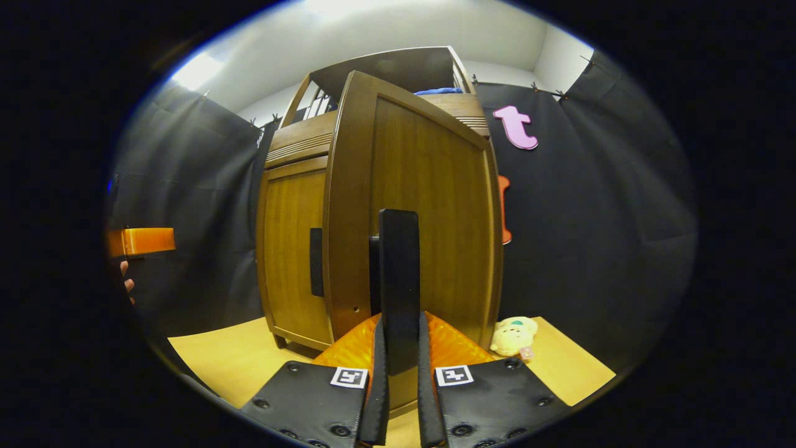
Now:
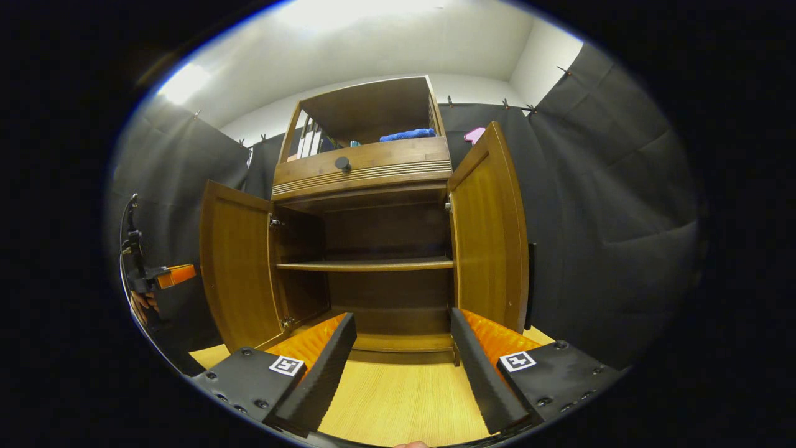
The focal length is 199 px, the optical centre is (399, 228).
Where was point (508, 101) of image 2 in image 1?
[537, 85]
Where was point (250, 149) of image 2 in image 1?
[261, 129]
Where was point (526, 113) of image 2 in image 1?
[557, 98]
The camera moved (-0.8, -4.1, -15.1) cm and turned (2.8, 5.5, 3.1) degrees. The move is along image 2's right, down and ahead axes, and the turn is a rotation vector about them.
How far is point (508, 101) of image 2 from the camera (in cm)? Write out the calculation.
Same point in image 1: (537, 85)
Lens distortion: too large to triangulate
Depth ≈ 101.0 cm
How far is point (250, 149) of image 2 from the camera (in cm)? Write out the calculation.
Same point in image 1: (261, 129)
Lens distortion: too large to triangulate
Depth ≈ 122.3 cm
